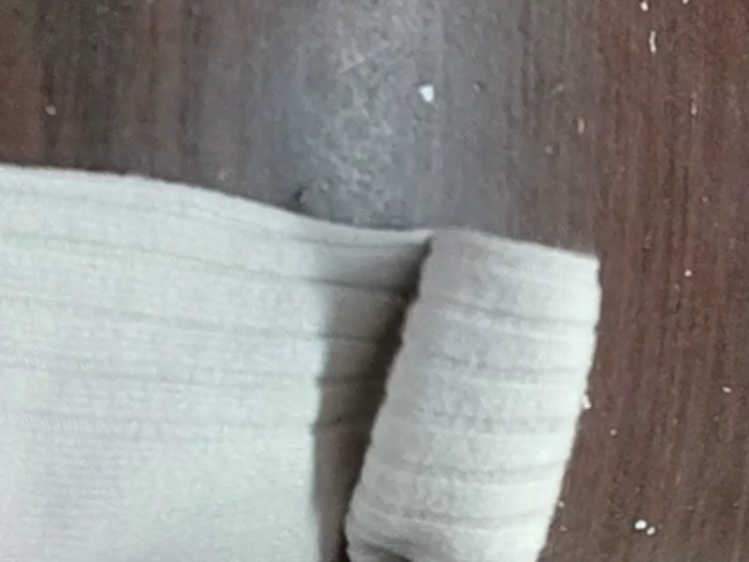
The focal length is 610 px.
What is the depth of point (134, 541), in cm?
6.8
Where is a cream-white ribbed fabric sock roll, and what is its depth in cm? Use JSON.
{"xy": [474, 431], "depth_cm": 7.6}
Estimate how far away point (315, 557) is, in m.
0.086
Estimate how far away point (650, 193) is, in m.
0.136
